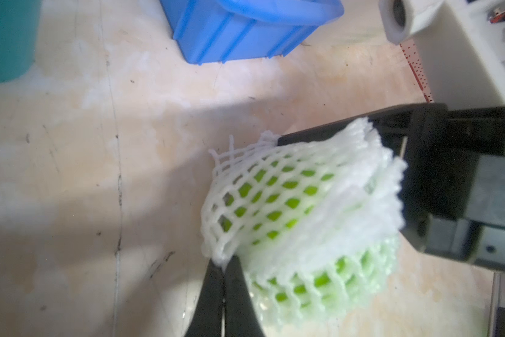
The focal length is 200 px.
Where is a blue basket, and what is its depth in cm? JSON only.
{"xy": [228, 24], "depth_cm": 11.5}
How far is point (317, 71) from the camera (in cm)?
23.5
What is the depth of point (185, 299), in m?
0.106
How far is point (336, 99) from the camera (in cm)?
24.1
